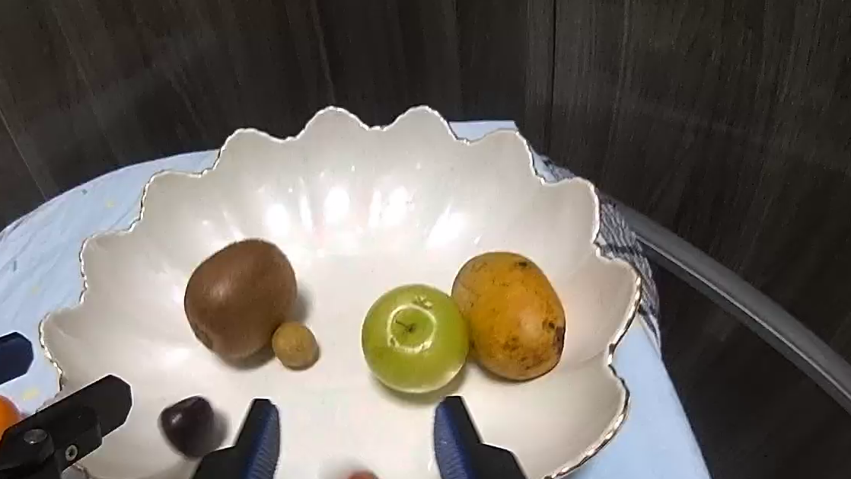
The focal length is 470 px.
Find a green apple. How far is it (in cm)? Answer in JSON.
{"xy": [414, 338], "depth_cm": 19.4}
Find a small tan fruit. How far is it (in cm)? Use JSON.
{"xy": [294, 346], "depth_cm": 23.0}
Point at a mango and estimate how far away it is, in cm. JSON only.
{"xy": [511, 315], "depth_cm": 19.3}
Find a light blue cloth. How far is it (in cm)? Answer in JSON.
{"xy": [661, 448], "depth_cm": 17.4}
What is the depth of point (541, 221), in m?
0.233
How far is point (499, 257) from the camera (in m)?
0.218
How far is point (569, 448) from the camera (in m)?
0.140
